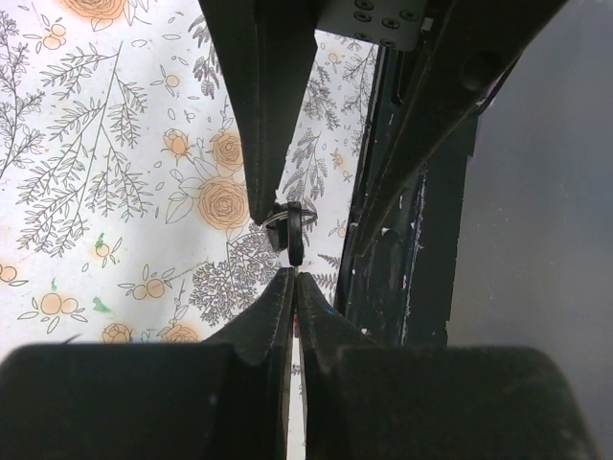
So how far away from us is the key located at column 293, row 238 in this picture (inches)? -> around 5.5 in
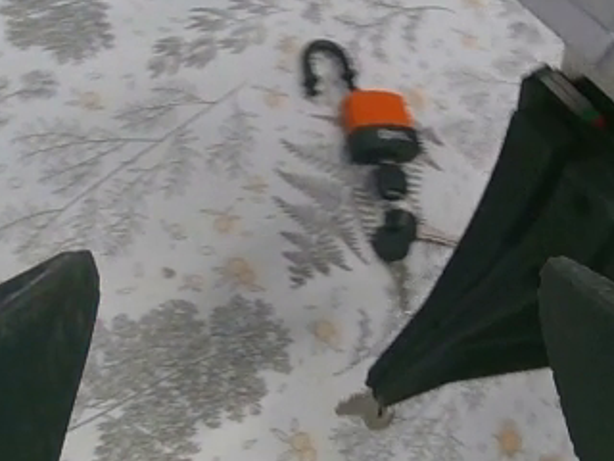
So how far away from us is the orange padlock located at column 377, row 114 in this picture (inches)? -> around 17.9 in
